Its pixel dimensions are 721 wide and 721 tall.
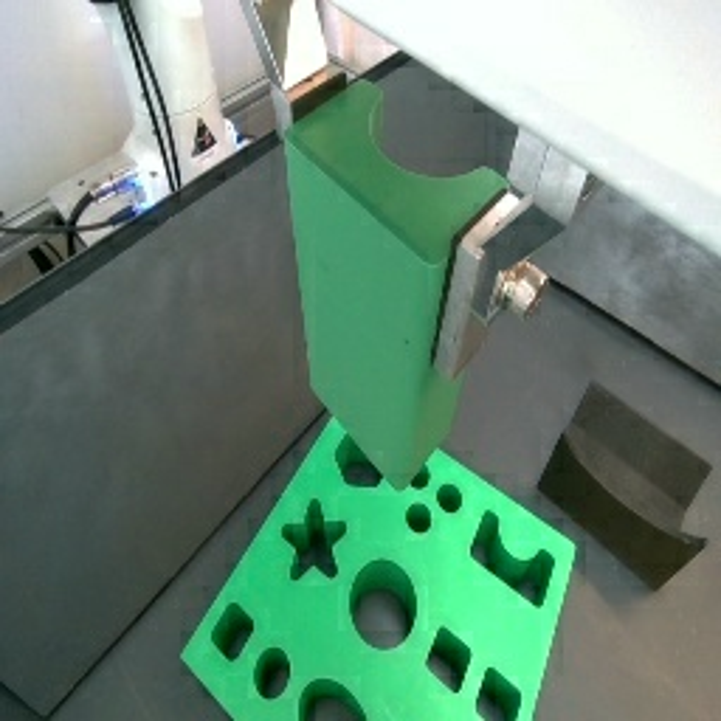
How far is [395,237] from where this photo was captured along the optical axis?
116mm

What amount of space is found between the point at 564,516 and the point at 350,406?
0.335 m

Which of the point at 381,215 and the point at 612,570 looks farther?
the point at 612,570

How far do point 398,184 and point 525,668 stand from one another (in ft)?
1.004

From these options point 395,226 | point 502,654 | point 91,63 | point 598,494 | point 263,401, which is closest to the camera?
point 395,226

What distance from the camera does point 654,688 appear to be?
0.357 metres

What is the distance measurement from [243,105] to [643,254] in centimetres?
76.4

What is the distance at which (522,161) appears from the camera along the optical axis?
0.097 meters

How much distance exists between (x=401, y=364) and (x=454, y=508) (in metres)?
0.299

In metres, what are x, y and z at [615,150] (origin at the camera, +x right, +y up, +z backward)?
(0.039, 0.023, -0.064)

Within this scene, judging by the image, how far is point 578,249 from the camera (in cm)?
57.4

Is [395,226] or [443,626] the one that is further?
[443,626]

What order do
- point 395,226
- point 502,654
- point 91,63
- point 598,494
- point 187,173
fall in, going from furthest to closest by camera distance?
point 91,63, point 187,173, point 598,494, point 502,654, point 395,226

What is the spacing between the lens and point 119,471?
379mm

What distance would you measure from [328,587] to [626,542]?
270 mm

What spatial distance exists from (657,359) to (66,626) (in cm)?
64.9

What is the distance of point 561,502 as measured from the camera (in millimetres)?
431

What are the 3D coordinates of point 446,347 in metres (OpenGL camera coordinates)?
(0.028, 0.003, -0.131)

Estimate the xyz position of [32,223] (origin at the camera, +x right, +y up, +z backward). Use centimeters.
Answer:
(-49.9, 16.4, -68.1)

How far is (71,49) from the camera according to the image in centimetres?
72.5

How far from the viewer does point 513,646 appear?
32.8 cm

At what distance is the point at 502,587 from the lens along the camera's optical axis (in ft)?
1.146

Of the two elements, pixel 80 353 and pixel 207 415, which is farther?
pixel 207 415
